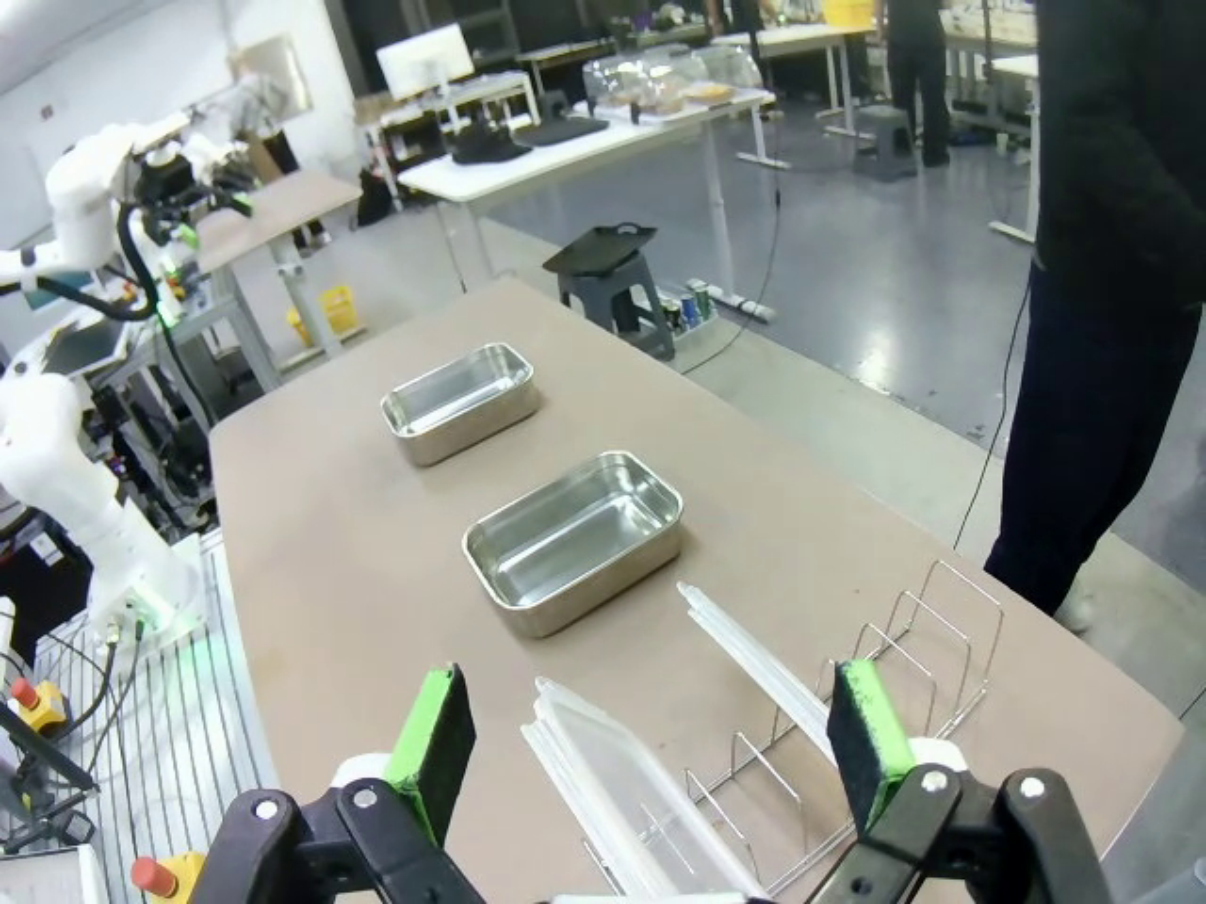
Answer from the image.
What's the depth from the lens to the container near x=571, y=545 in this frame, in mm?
About 656 mm from the camera.
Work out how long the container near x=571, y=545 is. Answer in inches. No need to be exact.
That's around 7 in.
